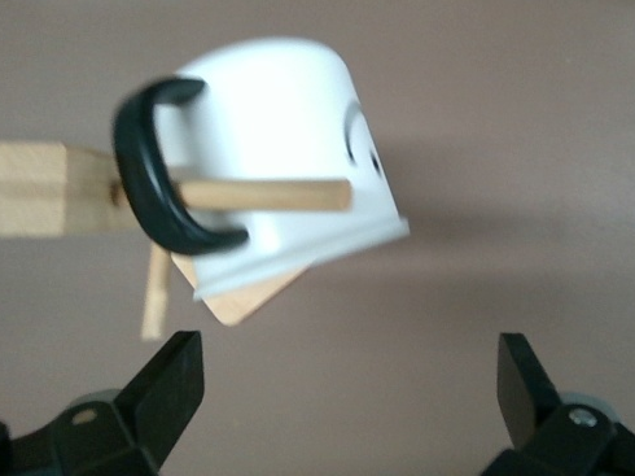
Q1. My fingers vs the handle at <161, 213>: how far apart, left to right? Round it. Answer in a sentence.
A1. To be in line with the handle at <161, 213>, the fingertips should slide 2 inches left.

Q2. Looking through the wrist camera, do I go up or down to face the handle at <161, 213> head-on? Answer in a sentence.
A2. To line up on the handle at <161, 213>, the camera view shows the gripper should go up.

